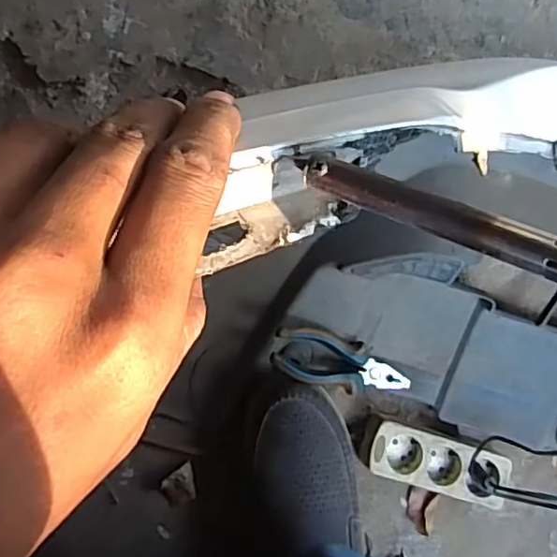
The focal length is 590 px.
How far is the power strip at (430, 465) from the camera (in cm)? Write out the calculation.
Edge pixels: (370, 443), (508, 482)
Actual size ~ 15.2 cm
Size in pixels = sqrt((508 - 370)**2 + (482 - 443)**2) = 143 px
Distance from the camera = focal length * actual size / size in pixels = 590 * 15.2 / 143 = 62.7 cm
